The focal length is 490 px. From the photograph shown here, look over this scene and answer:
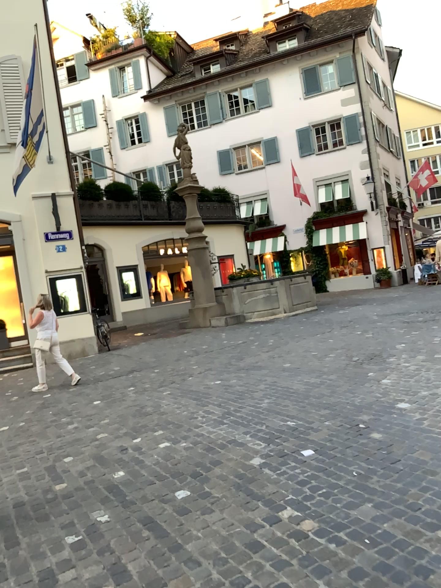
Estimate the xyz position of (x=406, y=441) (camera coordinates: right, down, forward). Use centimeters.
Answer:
(132, 108, 344)

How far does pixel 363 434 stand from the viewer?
3.67 meters

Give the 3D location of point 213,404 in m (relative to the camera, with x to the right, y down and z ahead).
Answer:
(-0.06, 1.18, 4.94)

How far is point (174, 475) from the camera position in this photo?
340 cm

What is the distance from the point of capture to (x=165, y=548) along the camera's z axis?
2.52m

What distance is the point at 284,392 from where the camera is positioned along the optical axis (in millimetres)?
4973

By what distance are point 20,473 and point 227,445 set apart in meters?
1.64

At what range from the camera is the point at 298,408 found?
14.5 ft

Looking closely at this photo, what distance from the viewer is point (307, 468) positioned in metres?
3.21

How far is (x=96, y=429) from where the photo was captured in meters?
4.72

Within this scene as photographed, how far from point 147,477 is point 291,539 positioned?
1305 mm

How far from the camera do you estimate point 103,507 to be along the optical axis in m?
3.06

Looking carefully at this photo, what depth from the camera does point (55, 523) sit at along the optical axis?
2949mm

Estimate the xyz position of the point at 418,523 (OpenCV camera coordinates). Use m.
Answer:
(0.99, 1.17, 2.43)
